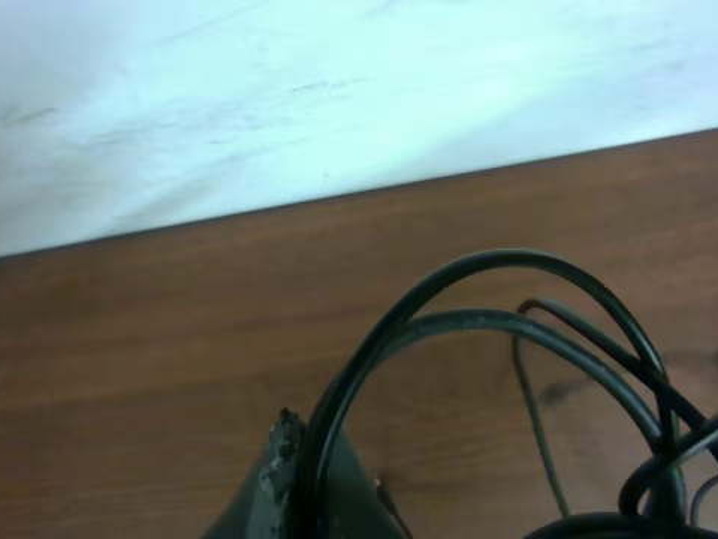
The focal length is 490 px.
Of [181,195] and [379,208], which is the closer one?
[181,195]

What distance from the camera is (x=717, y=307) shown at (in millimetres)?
412

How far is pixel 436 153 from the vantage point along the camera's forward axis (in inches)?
16.93

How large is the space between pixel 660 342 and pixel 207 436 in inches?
14.62

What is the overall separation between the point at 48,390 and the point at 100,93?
268 mm

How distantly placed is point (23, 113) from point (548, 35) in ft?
1.138

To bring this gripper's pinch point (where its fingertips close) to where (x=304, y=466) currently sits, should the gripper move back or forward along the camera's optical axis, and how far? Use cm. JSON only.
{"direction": "back", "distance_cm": 2.3}

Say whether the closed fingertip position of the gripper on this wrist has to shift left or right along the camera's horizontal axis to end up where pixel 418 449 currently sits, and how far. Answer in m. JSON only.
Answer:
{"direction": "right", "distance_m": 0.054}

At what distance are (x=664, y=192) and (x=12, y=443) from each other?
1.999ft

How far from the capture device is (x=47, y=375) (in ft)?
1.346

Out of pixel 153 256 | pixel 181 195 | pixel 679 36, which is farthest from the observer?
pixel 153 256

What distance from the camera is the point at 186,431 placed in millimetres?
389

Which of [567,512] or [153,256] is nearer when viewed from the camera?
[567,512]

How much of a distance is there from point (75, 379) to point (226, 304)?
148 millimetres

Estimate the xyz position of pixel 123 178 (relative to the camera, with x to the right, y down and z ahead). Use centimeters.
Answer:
(-19.3, -7.4, 38.2)

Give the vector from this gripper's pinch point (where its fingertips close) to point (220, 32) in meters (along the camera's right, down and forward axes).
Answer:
(-0.071, -0.171, 0.179)

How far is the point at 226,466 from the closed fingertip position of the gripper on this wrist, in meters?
0.325

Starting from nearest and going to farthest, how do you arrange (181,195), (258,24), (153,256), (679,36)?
(258,24)
(679,36)
(181,195)
(153,256)

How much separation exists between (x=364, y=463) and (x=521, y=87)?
1.011 feet

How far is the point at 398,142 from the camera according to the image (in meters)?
0.406

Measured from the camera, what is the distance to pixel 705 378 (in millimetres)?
393

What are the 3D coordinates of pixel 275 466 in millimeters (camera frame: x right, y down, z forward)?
(-12, 29, 71)

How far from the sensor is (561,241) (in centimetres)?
43.7

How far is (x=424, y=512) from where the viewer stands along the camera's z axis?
1.195ft

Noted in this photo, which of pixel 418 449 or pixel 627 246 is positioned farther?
pixel 627 246

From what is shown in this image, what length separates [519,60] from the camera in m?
0.344

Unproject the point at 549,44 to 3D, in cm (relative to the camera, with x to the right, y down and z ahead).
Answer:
(12.6, -15.0, 33.4)
